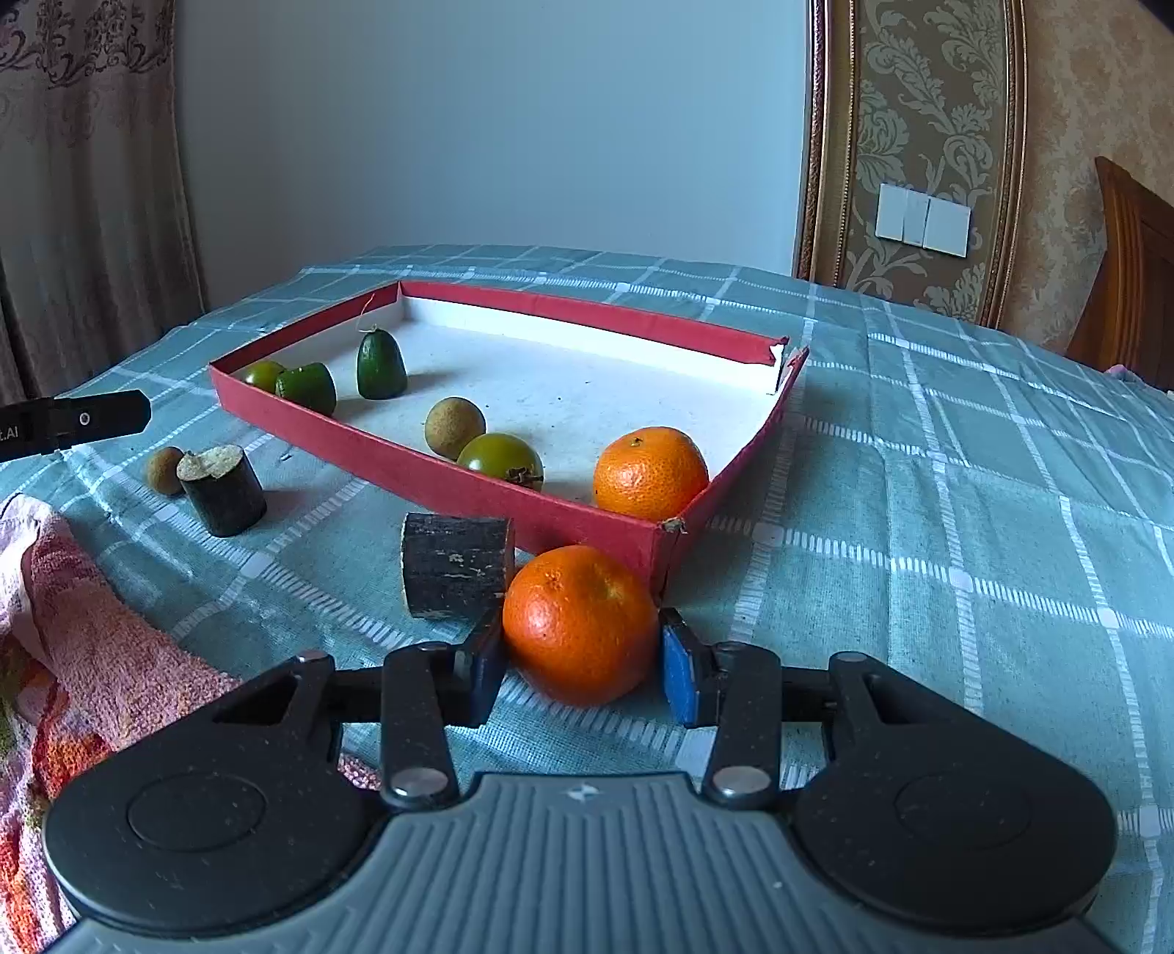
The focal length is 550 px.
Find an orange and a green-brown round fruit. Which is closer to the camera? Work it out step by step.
Orange: at (580, 630), depth ≈ 11.6 cm
Green-brown round fruit: at (495, 455), depth ≈ 20.6 cm
Compare the depths: 11.6 < 20.6
Closer: orange
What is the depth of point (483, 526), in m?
0.157
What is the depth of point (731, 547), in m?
0.207
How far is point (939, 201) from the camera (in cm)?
64.2
